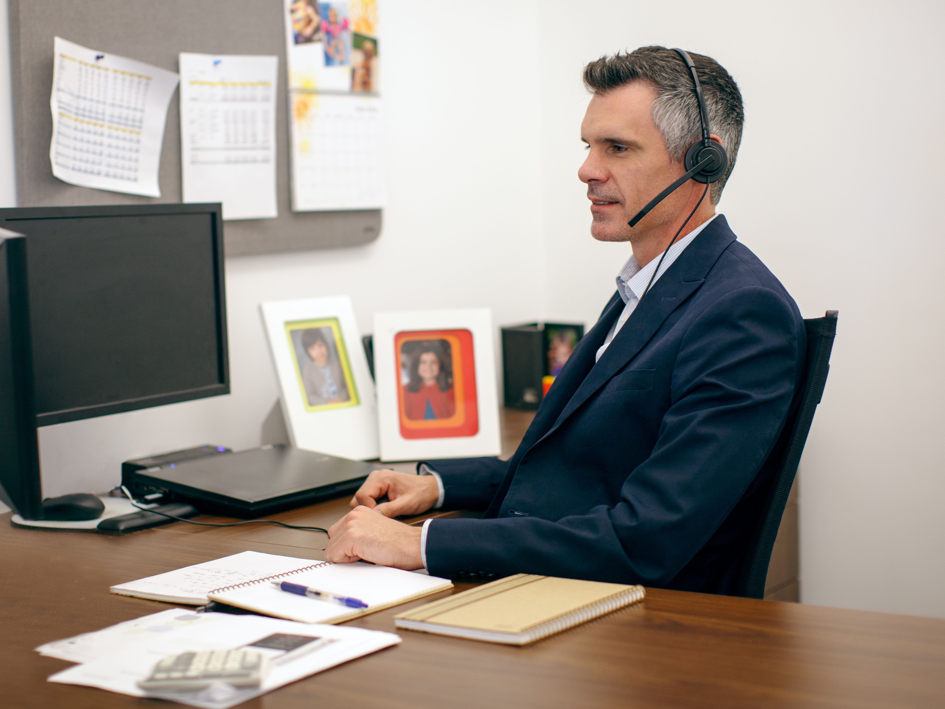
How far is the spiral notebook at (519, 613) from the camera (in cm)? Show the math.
Edges: (395, 623), (643, 588)
True span ~ 25.4 cm
Span in the image = sqrt((643 - 395)**2 + (623 - 588)**2) = 250 px
Focal length ~ 920 px
Distance = focal length * true span / span in the image = 920 * 25.4 / 250 = 93.5 cm
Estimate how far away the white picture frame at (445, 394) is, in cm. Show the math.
Edges: (436, 310), (436, 458)
True span ~ 31.6 cm
Span in the image = 458 - 310 = 148 px
Distance = focal length * true span / span in the image = 920 * 31.6 / 148 = 196.4 cm
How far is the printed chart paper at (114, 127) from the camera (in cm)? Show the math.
Edges: (115, 54), (94, 188)
True span ~ 24.5 cm
Span in the image = sqrt((115 - 94)**2 + (188 - 54)**2) = 136 px
Distance = focal length * true span / span in the image = 920 * 24.5 / 136 = 165.7 cm
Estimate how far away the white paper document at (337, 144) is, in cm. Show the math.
Edges: (335, 94), (335, 210)
True span ~ 26.3 cm
Span in the image = 210 - 94 = 116 px
Distance = focal length * true span / span in the image = 920 * 26.3 / 116 = 208.6 cm
